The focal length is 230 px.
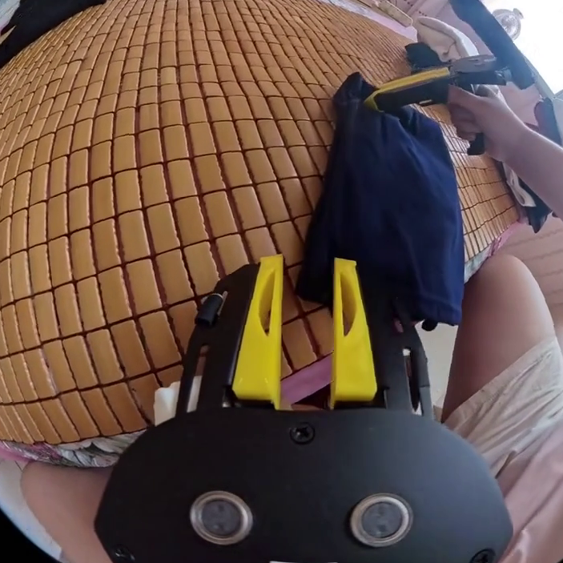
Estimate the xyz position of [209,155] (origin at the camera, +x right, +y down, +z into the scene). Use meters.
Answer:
(-0.082, -0.132, 0.214)

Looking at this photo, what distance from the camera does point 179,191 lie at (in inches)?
7.90

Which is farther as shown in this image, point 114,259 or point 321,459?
point 114,259

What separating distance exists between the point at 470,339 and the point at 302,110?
51.2 cm

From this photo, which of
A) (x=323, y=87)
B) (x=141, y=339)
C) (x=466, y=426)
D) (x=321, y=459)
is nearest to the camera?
(x=321, y=459)

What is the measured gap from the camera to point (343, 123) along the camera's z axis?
0.792ft

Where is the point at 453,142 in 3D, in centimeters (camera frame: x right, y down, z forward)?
(44.0, -35.3, 39.7)

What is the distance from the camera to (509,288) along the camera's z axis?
312mm

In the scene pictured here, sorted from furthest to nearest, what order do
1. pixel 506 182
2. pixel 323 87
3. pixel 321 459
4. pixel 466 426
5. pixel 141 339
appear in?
pixel 506 182 → pixel 323 87 → pixel 466 426 → pixel 141 339 → pixel 321 459

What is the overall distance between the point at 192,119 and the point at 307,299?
244 millimetres

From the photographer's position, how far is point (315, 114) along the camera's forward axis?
0.267 meters

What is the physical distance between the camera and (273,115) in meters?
0.247

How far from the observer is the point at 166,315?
0.184m

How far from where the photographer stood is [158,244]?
7.45 inches

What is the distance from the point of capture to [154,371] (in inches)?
6.83

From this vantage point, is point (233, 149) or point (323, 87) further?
point (323, 87)

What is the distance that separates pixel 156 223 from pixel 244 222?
0.085 meters

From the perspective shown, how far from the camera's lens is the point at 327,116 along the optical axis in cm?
27.4

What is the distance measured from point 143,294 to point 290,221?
160mm

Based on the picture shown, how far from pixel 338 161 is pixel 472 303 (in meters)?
0.431

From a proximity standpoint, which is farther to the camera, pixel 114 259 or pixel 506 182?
pixel 506 182

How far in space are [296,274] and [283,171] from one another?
11.9 centimetres

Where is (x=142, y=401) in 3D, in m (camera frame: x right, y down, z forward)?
(-0.124, 0.107, 0.166)
